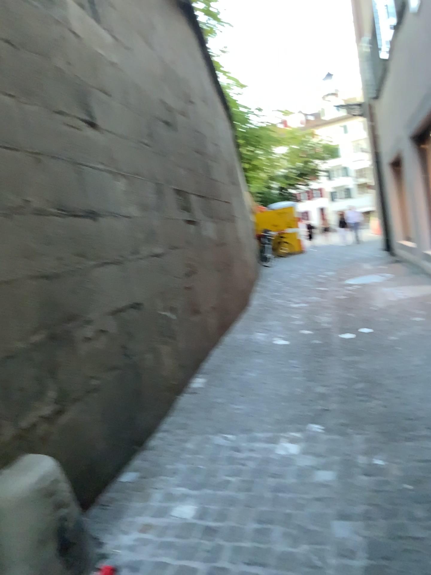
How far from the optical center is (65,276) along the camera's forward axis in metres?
2.48

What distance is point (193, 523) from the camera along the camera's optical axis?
6.75 feet

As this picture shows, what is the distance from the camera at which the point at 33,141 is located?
241cm

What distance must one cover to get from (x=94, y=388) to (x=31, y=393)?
377 millimetres

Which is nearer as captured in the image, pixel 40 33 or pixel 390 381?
pixel 40 33

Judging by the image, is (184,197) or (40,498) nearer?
(40,498)

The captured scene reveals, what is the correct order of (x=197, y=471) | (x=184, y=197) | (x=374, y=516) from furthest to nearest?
(x=184, y=197) > (x=197, y=471) > (x=374, y=516)

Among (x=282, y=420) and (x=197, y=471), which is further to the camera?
(x=282, y=420)

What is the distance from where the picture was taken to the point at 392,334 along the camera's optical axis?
416 cm

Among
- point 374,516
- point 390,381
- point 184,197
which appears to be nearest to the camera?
point 374,516

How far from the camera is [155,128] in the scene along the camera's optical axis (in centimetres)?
376

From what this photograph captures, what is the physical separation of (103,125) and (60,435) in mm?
1854

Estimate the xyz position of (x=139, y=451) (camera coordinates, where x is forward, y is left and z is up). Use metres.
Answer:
(2.75, 0.44, -0.98)

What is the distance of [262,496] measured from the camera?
219cm

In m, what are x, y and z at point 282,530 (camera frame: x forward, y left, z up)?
(1.93, -0.28, -1.01)

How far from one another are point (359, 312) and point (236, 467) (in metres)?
2.90

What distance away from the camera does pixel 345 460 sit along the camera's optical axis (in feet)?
7.76

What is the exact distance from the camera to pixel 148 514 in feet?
7.14

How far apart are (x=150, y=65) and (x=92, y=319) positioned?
263 centimetres

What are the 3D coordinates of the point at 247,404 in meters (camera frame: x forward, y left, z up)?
(3.26, -0.22, -0.84)

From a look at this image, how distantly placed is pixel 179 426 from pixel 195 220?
6.46ft

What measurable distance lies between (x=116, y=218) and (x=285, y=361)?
195 centimetres

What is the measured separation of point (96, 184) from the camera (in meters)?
2.77
